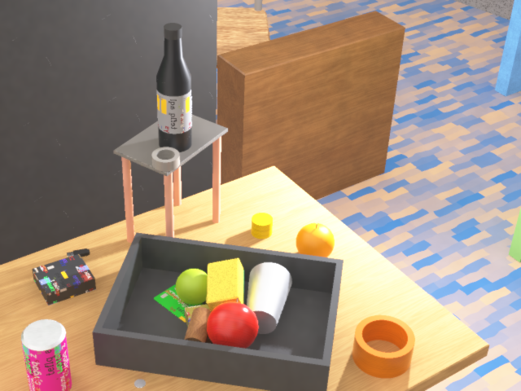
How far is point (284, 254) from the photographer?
5.255 ft

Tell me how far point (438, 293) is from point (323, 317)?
4.034ft

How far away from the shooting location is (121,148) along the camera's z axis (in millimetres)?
1607

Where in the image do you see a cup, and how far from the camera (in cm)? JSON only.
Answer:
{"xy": [268, 294], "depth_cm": 152.0}

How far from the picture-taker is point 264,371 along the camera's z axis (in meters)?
1.418

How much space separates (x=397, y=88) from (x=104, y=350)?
2.543 m

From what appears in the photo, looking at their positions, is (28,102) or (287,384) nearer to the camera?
(287,384)

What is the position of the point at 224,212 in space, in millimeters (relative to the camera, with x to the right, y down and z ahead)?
(-73, 34, 1819)

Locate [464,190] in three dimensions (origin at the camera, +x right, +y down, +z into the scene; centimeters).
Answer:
(72.2, -1.9, 317.3)

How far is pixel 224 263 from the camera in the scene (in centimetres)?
155.8

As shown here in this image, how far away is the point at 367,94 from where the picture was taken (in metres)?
2.958

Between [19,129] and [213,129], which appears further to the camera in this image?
[19,129]

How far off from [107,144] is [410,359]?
86.6 cm

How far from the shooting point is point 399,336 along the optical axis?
1.517 metres

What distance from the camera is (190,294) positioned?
61.20 inches

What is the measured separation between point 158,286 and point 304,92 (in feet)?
4.238

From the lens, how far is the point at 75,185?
1.997 meters
